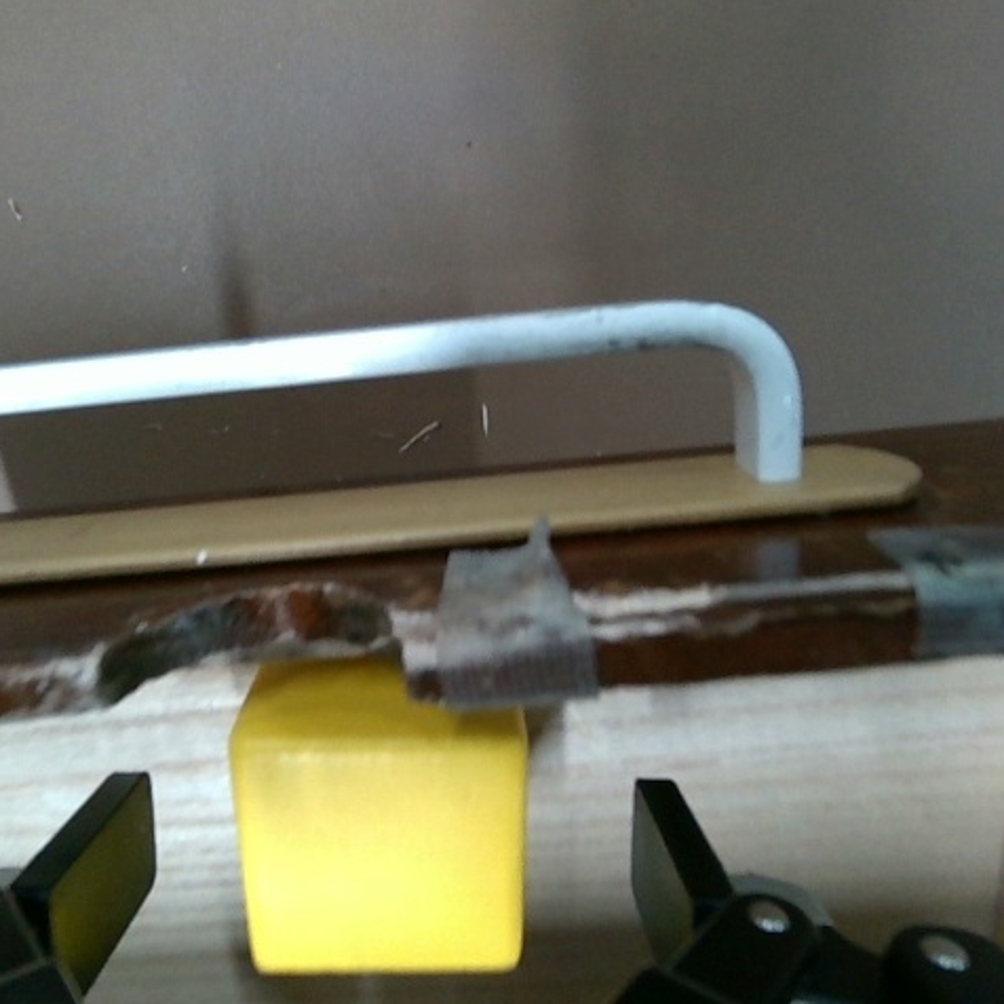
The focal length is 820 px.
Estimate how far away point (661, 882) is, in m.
0.127
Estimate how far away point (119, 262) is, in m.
0.266
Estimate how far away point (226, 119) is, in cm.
25.1
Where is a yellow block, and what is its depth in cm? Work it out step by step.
Pixel: (376, 802)
Endpoints: (237, 816), (524, 816)
Size in pixels = 524 - 237 = 287 px
Actual size ~ 4.9 cm
Distance from the camera = focal length * actual size / size in pixels = 820 * 4.9 / 287 = 14.0 cm
